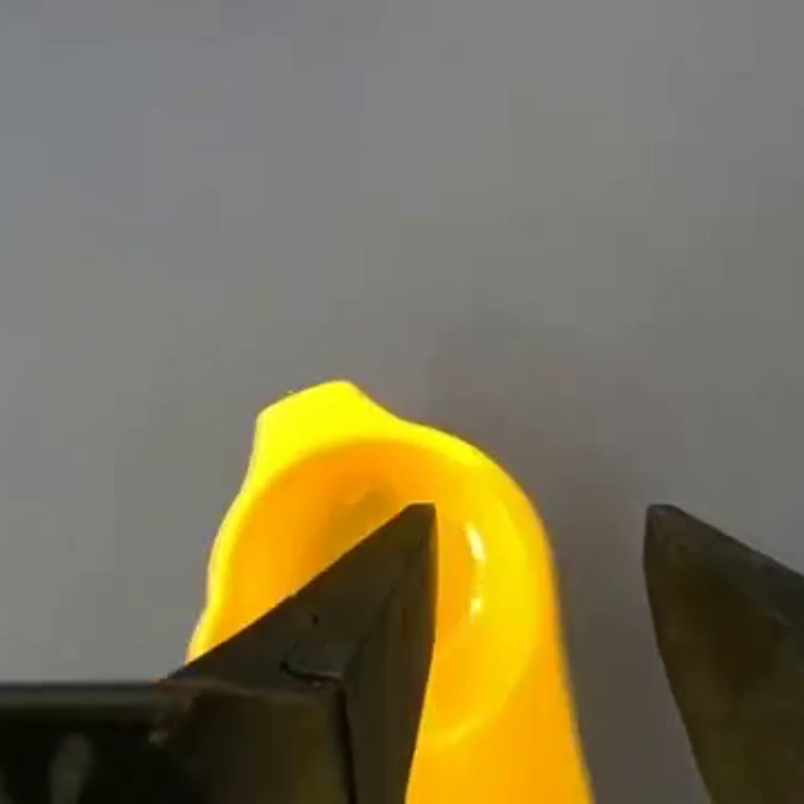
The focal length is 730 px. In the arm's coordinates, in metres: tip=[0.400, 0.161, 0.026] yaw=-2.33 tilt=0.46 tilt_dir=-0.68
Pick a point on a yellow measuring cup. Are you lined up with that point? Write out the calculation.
Yellow measuring cup: at (345, 461)
Spot straight below the gripper: (544, 535)
Offset right in the picture ≈ -0.029 m
Offset up in the picture ≈ 0.011 m
Picture right, in the arm's axes = (cos(yaw), sin(yaw)) = (cos(-2.33), sin(-2.33)) = (-0.688, -0.725)
Picture up, in the arm's axes = (-sin(yaw), cos(yaw)) = (0.725, -0.688)
Move = offset right × picture right + offset up × picture up = -0.029 × (-0.688, -0.725) + 0.011 × (0.725, -0.688) = (0.028, 0.013) m
Goal = tip + move = (0.400, 0.161) + (0.028, 0.013) = (0.428, 0.174) m
Distance to move = √(0.028² + 0.013²) = 0.031 m
Lined up (within 0.02 m)? 0.031 ≥ 0.02, so no
